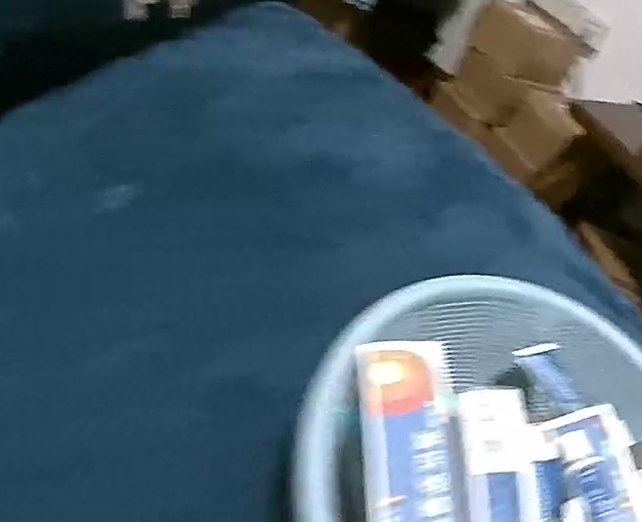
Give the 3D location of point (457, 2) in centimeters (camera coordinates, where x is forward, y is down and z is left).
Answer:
(170.4, -79.1, -45.5)

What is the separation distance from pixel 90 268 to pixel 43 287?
34 mm

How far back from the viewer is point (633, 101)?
4.705 feet

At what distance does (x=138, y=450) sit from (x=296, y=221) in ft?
0.728

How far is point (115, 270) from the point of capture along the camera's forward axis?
1.237ft

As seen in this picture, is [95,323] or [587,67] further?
[587,67]

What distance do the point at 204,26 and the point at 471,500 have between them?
0.600m

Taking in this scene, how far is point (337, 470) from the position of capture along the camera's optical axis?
233 millimetres

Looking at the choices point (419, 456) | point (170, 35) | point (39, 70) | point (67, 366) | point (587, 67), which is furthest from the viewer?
point (587, 67)

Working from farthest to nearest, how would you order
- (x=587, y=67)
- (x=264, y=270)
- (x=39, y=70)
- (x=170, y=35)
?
(x=587, y=67)
(x=170, y=35)
(x=39, y=70)
(x=264, y=270)

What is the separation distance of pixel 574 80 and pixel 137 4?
140.4 cm

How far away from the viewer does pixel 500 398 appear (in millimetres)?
238

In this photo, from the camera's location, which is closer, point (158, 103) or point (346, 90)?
point (158, 103)

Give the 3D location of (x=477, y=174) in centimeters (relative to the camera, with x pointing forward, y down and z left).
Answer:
(58.3, -8.8, -15.7)

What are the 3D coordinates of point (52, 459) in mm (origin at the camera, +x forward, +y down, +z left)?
(273, 100, 136)

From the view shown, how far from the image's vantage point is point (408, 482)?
0.229 m

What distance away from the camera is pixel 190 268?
395 mm

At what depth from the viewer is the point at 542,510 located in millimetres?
217

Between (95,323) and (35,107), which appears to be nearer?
(95,323)

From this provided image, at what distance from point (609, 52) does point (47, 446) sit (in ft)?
5.479

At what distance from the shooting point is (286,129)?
0.546 m

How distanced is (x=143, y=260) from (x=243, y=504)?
0.593ft

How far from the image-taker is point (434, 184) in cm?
54.4
